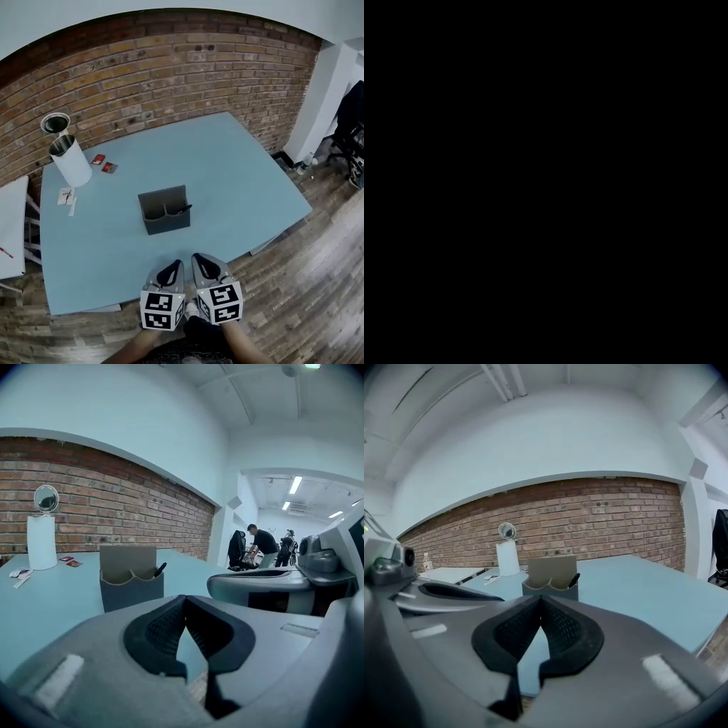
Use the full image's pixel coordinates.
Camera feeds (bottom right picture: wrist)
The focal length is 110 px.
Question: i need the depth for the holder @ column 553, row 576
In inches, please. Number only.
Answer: 12.4

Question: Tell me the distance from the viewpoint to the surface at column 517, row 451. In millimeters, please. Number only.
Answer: 660

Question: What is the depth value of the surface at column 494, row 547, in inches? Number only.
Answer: 35.3

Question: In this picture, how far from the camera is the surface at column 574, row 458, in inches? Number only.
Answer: 25.0

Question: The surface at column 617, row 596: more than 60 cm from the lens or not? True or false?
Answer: False

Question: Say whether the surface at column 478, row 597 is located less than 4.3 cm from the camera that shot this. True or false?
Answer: False

